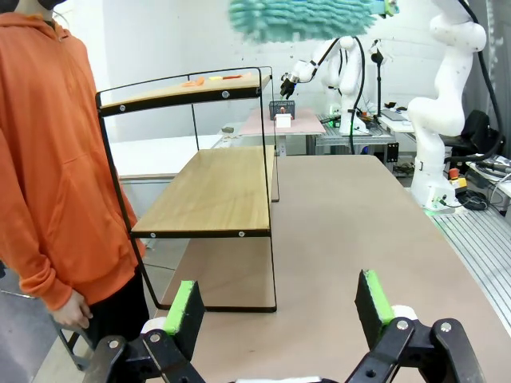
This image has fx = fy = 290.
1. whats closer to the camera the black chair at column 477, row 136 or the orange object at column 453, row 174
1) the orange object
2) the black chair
1)
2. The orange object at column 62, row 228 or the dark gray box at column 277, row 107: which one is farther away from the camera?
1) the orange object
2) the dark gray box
2)
